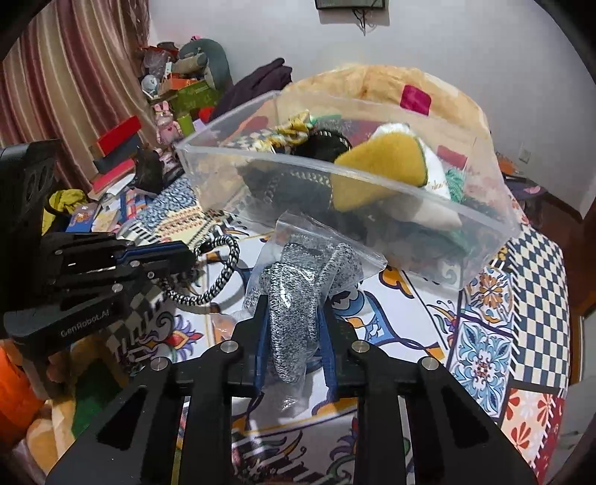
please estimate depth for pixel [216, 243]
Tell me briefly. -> Looking through the camera, pixel [216, 243] is about 18.8 cm away.
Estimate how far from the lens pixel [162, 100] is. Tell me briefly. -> From where the picture was taken, pixel [162, 100] is about 118.3 cm away.
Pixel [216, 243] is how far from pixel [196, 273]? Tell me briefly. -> Pixel [196, 273] and pixel [216, 243] are 3.1 cm apart.
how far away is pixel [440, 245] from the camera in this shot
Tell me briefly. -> In camera coordinates, pixel [440, 245] has a depth of 12.1 cm.
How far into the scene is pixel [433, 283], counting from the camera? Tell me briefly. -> Pixel [433, 283] has a depth from the camera of 14.9 cm.
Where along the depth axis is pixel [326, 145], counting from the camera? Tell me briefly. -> Pixel [326, 145] lies at roughly 16.9 cm from the camera.
